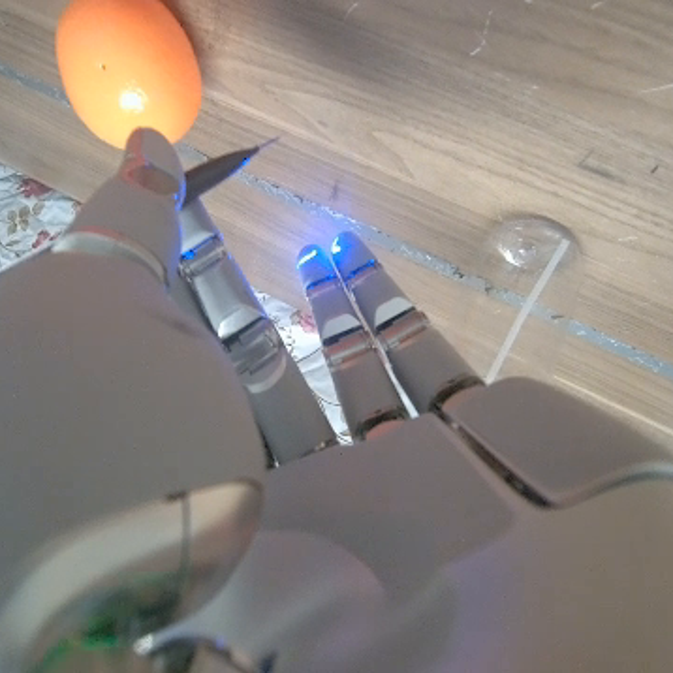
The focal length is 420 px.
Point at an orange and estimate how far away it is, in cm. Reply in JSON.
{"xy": [123, 47], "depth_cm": 20.9}
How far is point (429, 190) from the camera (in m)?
0.268
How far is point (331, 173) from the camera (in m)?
0.299
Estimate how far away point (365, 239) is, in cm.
35.4
